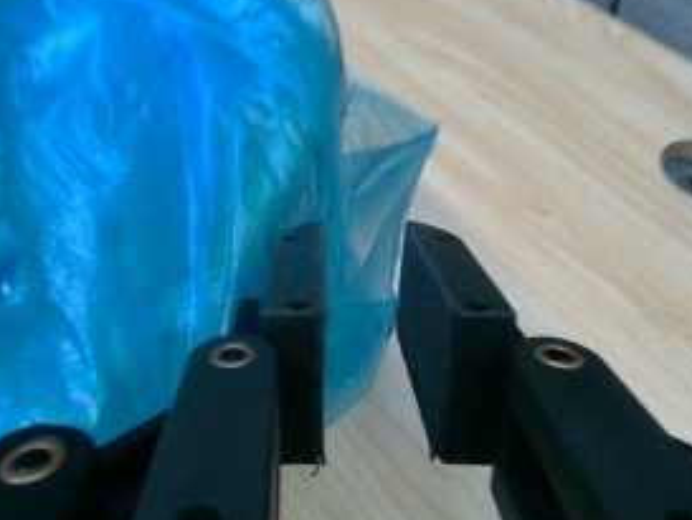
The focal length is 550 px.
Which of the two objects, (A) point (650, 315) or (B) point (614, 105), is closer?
(A) point (650, 315)

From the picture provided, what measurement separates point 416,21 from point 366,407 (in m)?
0.31

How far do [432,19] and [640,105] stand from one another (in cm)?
16.5

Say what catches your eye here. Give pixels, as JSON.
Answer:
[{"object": "bag", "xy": [140, 181]}]

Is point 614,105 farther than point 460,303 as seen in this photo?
Yes

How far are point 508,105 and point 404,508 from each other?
27.3 centimetres

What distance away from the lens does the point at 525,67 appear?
410mm

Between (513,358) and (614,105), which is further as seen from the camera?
(614,105)

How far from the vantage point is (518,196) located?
353mm

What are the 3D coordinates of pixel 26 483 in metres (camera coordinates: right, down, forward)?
(-0.032, 0.022, 0.053)

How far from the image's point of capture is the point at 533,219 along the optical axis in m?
0.34

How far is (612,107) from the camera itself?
15.42 inches

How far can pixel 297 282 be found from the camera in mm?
81

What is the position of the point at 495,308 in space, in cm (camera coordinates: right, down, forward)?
(2.0, 0.7, 7.7)

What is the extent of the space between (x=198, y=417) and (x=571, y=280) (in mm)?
301

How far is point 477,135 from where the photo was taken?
0.38 meters

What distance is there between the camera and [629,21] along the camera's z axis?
4.474 feet

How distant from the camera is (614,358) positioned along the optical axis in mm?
301
